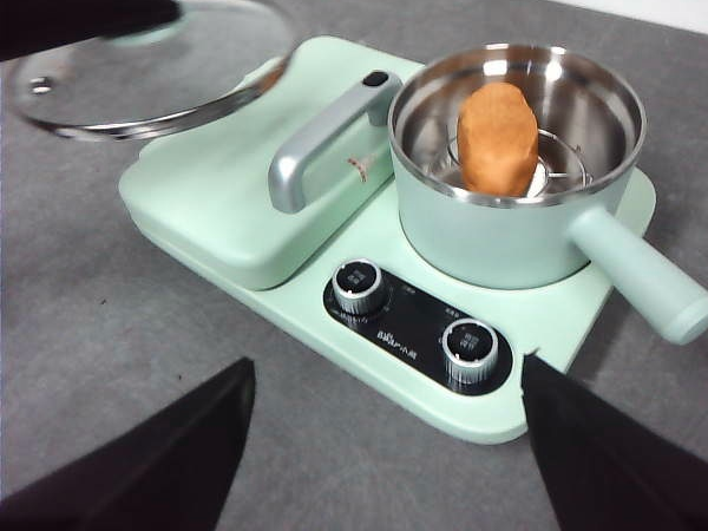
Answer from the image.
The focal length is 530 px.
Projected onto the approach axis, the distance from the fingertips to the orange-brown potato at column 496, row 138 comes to 0.231 m.
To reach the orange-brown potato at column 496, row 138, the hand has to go right.
